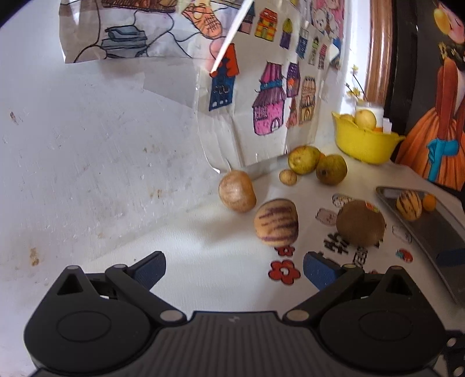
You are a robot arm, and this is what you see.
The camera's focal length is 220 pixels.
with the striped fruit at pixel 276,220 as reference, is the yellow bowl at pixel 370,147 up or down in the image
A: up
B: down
A
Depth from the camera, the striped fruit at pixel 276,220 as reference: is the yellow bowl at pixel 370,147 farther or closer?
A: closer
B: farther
B
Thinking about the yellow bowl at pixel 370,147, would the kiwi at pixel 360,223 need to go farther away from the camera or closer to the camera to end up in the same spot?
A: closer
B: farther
B
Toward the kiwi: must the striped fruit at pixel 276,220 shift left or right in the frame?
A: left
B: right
B
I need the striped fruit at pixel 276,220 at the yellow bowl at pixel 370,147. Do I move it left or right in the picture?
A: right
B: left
A
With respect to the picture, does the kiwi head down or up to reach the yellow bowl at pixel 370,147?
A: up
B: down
A
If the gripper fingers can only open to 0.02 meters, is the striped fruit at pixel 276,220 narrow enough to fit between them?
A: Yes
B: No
B
